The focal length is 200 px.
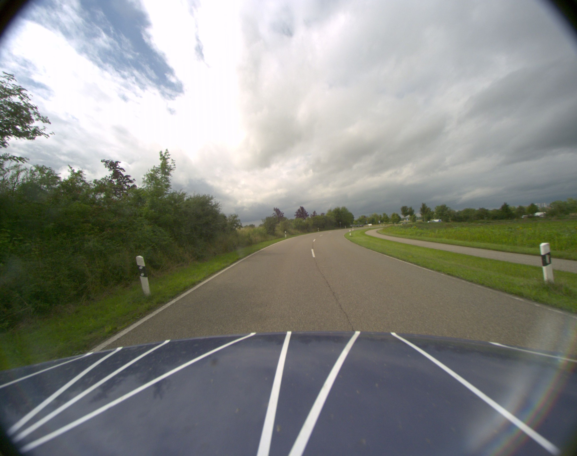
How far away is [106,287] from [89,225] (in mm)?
2220

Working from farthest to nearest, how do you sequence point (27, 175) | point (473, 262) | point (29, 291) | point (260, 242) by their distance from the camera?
point (260, 242) > point (473, 262) > point (27, 175) > point (29, 291)

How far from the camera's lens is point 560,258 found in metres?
8.83

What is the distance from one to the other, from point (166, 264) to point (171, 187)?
6.06m

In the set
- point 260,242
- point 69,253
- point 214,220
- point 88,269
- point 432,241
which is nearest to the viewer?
point 88,269

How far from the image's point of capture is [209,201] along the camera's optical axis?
40.3 feet

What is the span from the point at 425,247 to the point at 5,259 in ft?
66.4

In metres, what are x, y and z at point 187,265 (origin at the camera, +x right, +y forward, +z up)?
(-4.65, 9.19, -1.62)

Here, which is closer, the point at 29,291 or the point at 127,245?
the point at 29,291

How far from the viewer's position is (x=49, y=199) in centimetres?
625

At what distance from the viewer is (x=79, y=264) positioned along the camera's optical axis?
5883mm

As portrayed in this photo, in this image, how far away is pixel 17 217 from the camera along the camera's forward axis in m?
5.34

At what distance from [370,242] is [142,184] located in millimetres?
19136

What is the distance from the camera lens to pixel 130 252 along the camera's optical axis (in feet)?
21.7

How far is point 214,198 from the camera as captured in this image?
1259cm

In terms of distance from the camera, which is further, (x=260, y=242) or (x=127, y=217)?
(x=260, y=242)

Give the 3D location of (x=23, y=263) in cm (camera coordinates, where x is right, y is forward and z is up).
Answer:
(-626, 476, -77)

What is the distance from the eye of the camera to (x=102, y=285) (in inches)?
212

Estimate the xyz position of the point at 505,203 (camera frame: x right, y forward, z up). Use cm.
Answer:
(7439, 6982, 914)

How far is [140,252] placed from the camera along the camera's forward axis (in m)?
7.27

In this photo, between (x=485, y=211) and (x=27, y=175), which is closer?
(x=27, y=175)

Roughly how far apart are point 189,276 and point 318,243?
15.9m

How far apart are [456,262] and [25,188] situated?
16079 millimetres
